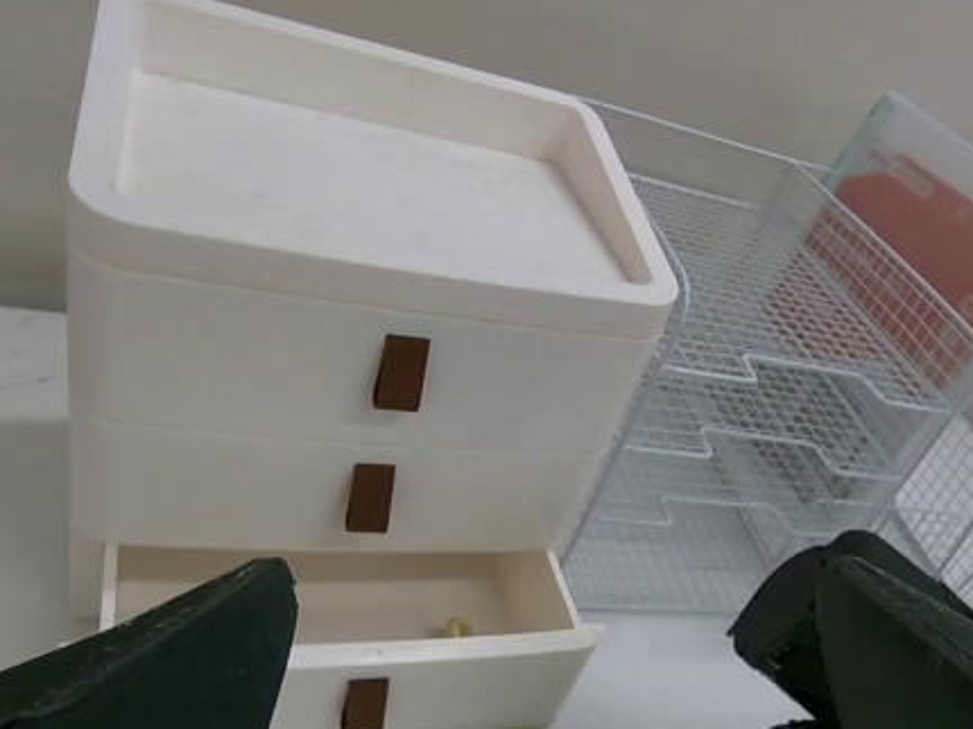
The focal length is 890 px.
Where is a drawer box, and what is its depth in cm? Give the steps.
Location: (202, 490)
Edge pixels: (73, 477), (578, 516)
Span in pixels = √((578 - 73)² + (516 - 477)²) = 507 px
Actual span ≈ 25.8 cm
Distance from the camera = focal length · actual span / span in pixels = 890 · 25.8 / 507 = 45.3 cm
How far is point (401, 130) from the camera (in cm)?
50.5
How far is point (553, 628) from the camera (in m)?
0.52
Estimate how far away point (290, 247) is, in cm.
35.1
